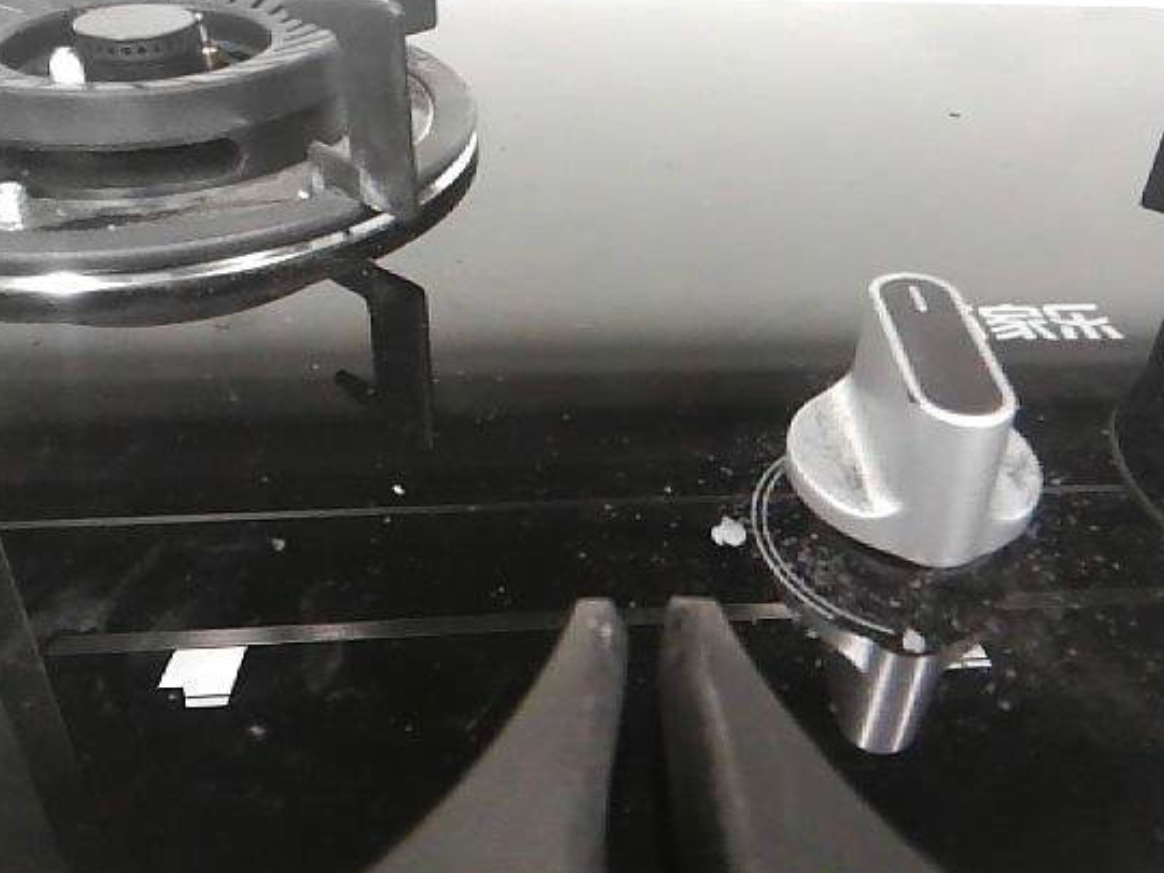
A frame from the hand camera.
The estimated width of the knob @ (908, 455) is 4 centimetres.
